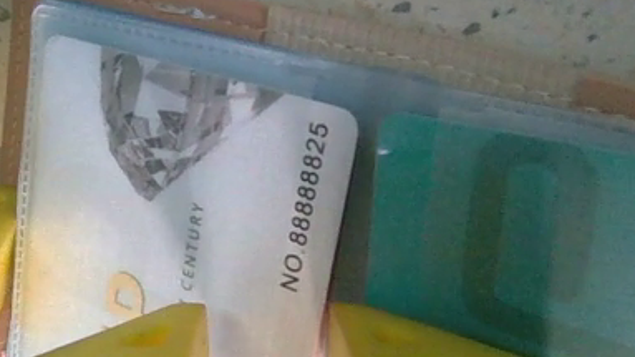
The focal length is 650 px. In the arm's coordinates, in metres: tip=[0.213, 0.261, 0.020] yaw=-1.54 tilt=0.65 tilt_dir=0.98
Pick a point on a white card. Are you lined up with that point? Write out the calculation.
White card: pixel (176, 183)
Going straight down, the gripper lands at: (279, 326)
Offset right in the image ~ -0.016 m
Offset up in the image ~ 0.021 m
Image right, in the arm's axes = (cos(yaw), sin(yaw)) = (cos(-1.54), sin(-1.54)) = (0.031, -1.000)
Image up, in the arm's axes = (-sin(yaw), cos(yaw)) = (1.000, 0.031)
Move = offset right * image right + offset up * image up = -0.016 * (0.031, -1.000) + 0.021 * (1.000, 0.031) = (0.021, 0.017) m
Target = tip + move = (0.213, 0.261) + (0.021, 0.017) = (0.234, 0.278) m
Distance to move = sqrt(0.021**2 + 0.017**2) = 0.027 m
Lined up (within 0.02 m)? 0.027 >= 0.02, so no
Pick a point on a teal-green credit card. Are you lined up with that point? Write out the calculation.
Teal-green credit card: pixel (629, 269)
Going straight down, the gripper lands at: (279, 326)
Offset right in the image ~ 0.045 m
Offset up in the image ~ 0.017 m
Image right, in the arm's axes = (cos(yaw), sin(yaw)) = (cos(-1.54), sin(-1.54)) = (0.031, -1.000)
Image up, in the arm's axes = (-sin(yaw), cos(yaw)) = (1.000, 0.031)
Move = offset right * image right + offset up * image up = 0.045 * (0.031, -1.000) + 0.017 * (1.000, 0.031) = (0.018, -0.044) m
Target = tip + move = (0.213, 0.261) + (0.018, -0.044) = (0.231, 0.217) m
Distance to move = sqrt(0.018**2 + (-0.044)**2) = 0.048 m
Lined up (within 0.02 m)? 0.048 >= 0.02, so no
